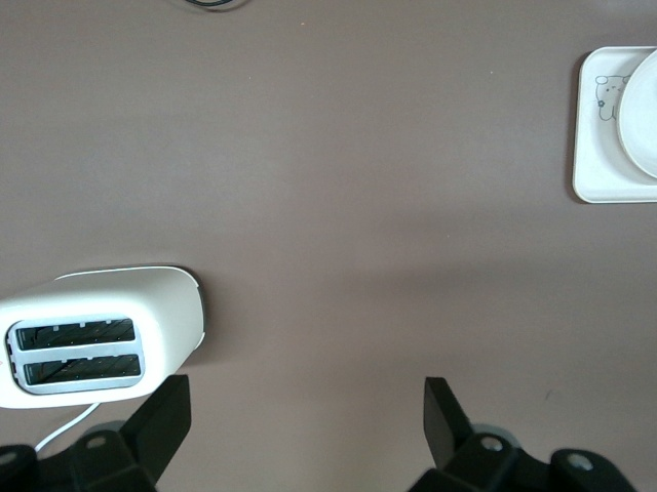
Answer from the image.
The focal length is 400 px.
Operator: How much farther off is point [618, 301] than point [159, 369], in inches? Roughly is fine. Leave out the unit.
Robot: 7
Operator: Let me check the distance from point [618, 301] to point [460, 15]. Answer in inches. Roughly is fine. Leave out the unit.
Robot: 20
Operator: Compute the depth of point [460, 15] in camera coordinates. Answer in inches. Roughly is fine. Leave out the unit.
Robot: 22
